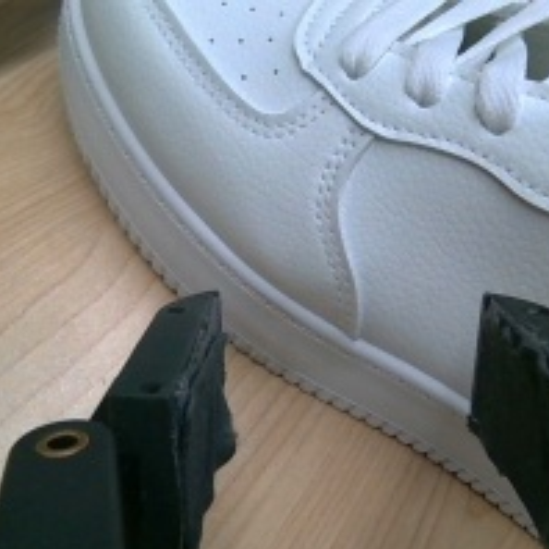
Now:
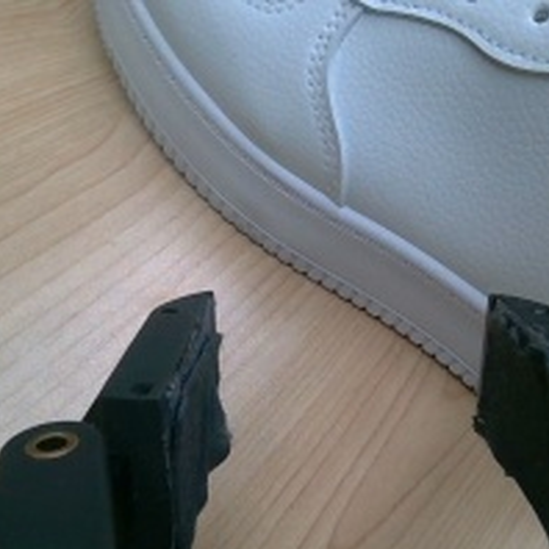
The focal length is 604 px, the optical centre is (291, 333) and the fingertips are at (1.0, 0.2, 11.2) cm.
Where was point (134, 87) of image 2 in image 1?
[116, 200]
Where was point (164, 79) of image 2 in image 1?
[151, 198]
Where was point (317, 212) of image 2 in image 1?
[329, 344]
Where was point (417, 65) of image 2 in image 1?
[437, 199]
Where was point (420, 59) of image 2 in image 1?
[440, 194]
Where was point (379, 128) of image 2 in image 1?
[396, 263]
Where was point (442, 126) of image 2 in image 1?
[467, 264]
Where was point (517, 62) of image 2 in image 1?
out of view
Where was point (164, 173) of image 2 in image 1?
[154, 289]
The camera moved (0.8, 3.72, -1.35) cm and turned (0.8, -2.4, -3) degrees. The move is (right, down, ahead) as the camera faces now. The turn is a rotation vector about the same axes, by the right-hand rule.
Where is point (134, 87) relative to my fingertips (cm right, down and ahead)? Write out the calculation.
Match in image 1: (116, 200)
Lens distortion: small
Without the rotation = (116, 200) rotated by (-0.8, 2.4, 3) degrees = (150, 202)
Parallax in y = 202 - 87 = 115 px
Pixels from centre = 202 - 333 = -131 px
Depth = (focal length * move down - pixels from centre * move ahead) / parallax = (604 * 3.72 - (-131) * (-1.35)) / 115 = (2246.88 - 176.85) / 115 = 2070.03 / 115 = 18.0 cm
Right of the camera = (x - centre x) * depth / focal length = (134 - 291) * 18.0 / 604 = -4.7 cm
Down from the camera = (y - centre y) * depth / focal length = (87 - 333) * 18.0 / 604 = -7.3 cm
From the fingertips = (right, down, depth) - fingertips = (-4.7, -7.3, 18.0) - (1.0, 0.2, 11.2) = (-5.7, -7.5, 6.8) cm
Would the fingertips close on that exact spot? no
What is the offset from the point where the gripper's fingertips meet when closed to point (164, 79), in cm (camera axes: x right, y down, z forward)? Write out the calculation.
Match in image 1: (151, 198)
Lens distortion: small
Without the rotation = (151, 198) rotated by (-0.8, 2.4, 3) degrees = (185, 202)
Parallax in y = 202 - 79 = 123 px
Pixels from centre = 202 - 333 = -131 px
Depth = (focal length * move down - pixels from centre * move ahead) / parallax = (604 * 3.72 - (-131) * (-1.35)) / 123 = (2246.88 - 176.85) / 123 = 2070.03 / 123 = 16.8 cm
Right of the camera = (x - centre x) * depth / focal length = (164 - 291) * 16.8 / 604 = -3.5 cm
Down from the camera = (y - centre y) * depth / focal length = (79 - 333) * 16.8 / 604 = -7.1 cm
From the fingertips = (right, down, depth) - fingertips = (-3.5, -7.1, 16.8) - (1.0, 0.2, 11.2) = (-4.5, -7.3, 5.6) cm
Would the fingertips close on that exact spot? no
